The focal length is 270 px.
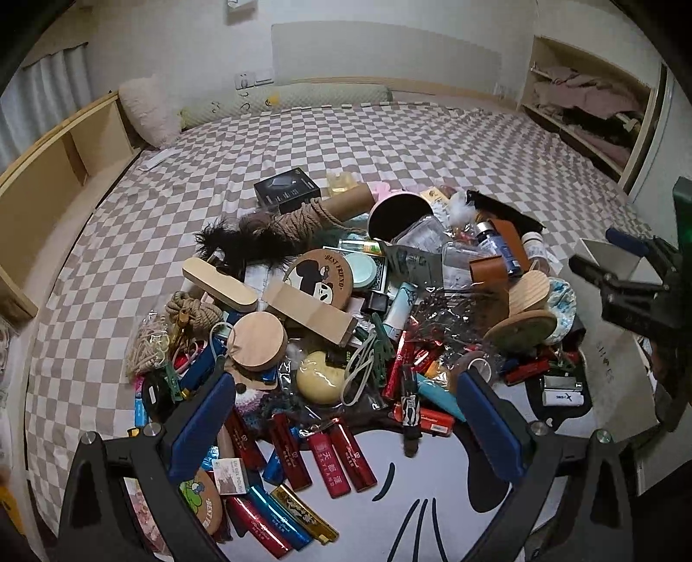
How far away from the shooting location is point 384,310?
291 mm

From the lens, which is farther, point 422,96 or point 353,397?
point 422,96

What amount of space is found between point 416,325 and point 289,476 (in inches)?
8.26

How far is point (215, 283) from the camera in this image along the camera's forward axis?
32.2cm

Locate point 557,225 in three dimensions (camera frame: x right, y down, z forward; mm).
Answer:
(515, -171, 469)

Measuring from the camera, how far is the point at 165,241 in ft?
1.396

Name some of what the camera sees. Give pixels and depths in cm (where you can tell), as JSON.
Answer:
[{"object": "wooden disc", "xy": [257, 340], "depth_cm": 27.5}, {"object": "open closet", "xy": [596, 116]}, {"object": "pillow", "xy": [144, 110]}, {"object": "wooden shelf", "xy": [56, 172]}]

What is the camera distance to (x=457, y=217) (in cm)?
37.2

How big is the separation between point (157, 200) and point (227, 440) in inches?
22.46

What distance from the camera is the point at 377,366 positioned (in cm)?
26.4

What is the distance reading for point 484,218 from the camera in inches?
14.78

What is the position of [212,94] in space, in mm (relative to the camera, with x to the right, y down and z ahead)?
(-571, -883, 799)

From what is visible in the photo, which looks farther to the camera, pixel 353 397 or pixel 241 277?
pixel 241 277

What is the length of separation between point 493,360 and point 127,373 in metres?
0.449

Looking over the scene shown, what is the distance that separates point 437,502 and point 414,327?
0.199m

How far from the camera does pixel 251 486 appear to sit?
20.6 cm

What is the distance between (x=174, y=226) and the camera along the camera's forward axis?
0.450 meters

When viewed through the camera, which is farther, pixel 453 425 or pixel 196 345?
pixel 196 345
